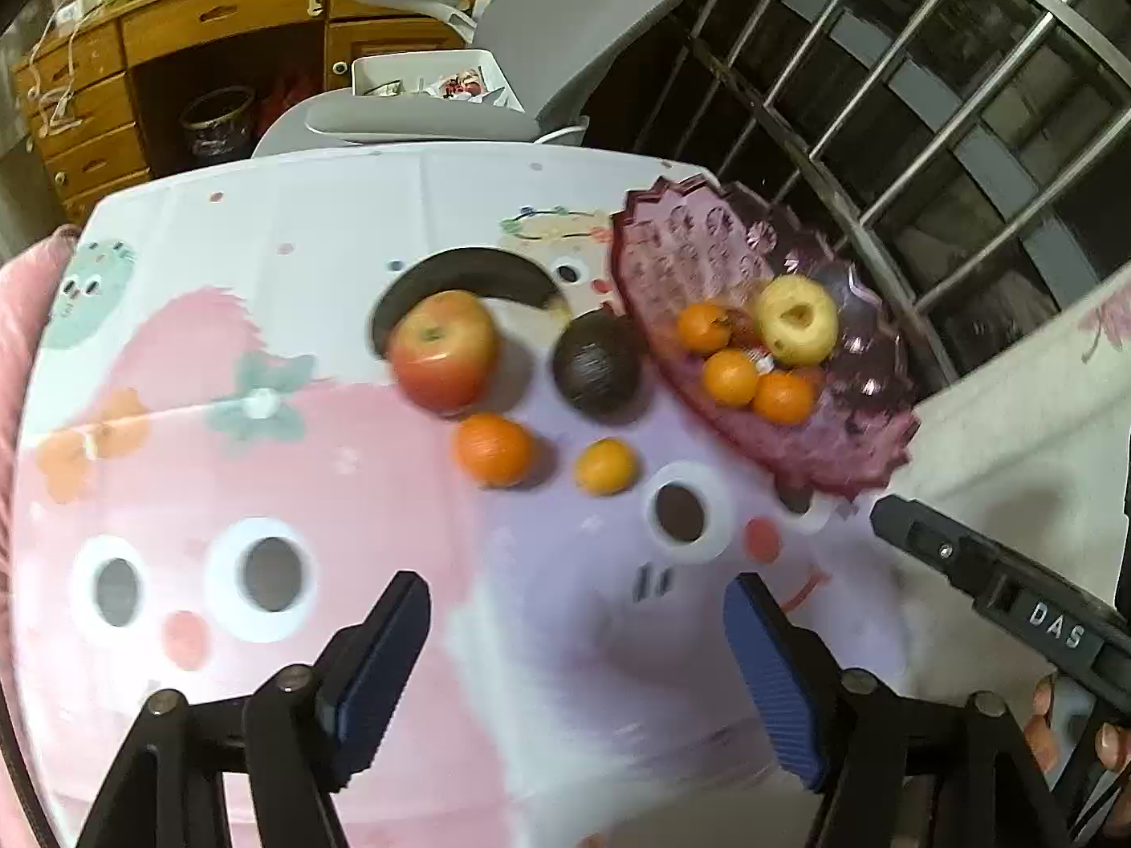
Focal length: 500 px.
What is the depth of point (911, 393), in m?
0.329
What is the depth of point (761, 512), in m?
0.325
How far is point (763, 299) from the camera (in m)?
0.351
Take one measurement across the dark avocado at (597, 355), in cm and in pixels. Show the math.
Physical size ≈ 6.7 cm
Edge pixels: (594, 418), (601, 308)
Size in the image = sqrt((601 - 594)^2 + (418 - 308)^2) = 110 px
